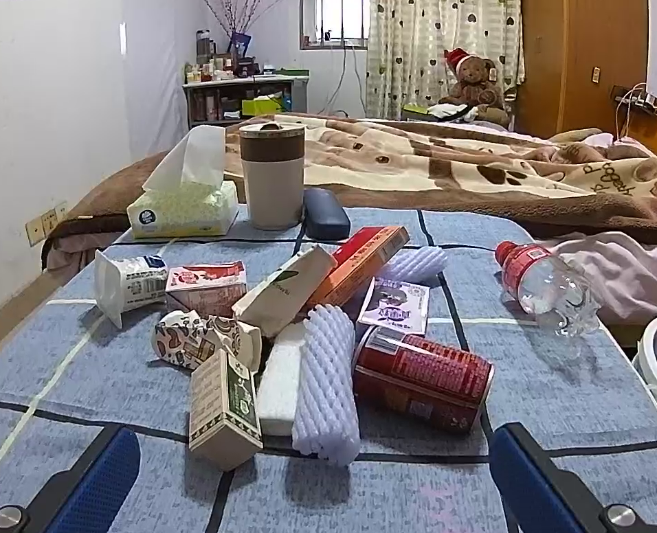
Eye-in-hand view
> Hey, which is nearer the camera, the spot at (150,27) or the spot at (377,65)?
spot at (150,27)
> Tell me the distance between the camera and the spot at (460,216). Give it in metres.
0.59
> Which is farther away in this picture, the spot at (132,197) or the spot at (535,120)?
spot at (535,120)
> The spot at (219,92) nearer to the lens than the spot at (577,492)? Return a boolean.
false
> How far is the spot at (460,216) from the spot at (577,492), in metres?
0.56
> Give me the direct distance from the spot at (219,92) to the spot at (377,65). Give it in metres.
1.01
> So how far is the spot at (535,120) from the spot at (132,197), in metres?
2.25
